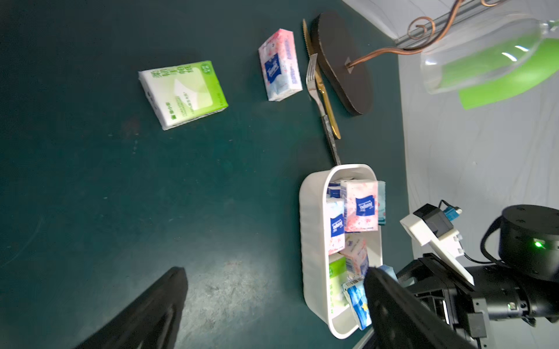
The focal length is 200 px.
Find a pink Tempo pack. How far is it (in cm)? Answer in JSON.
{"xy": [276, 51], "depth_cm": 26.1}
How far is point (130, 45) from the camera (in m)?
0.195
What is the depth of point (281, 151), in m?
0.310
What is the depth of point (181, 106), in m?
0.197
